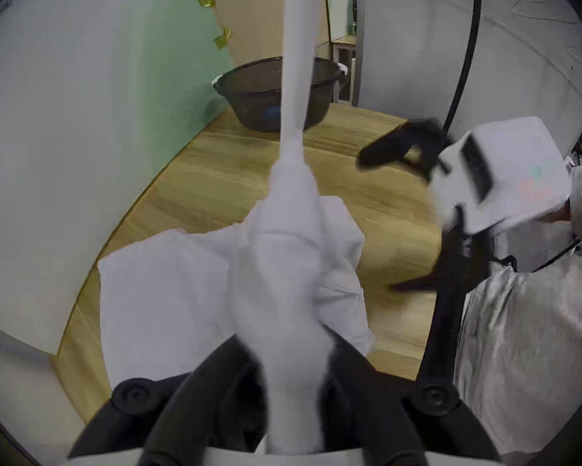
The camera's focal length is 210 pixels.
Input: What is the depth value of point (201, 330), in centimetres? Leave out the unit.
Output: 29.7
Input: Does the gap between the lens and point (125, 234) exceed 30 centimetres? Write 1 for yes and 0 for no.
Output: 1
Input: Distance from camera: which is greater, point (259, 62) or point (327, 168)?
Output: point (259, 62)
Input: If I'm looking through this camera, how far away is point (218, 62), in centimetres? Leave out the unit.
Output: 55.2
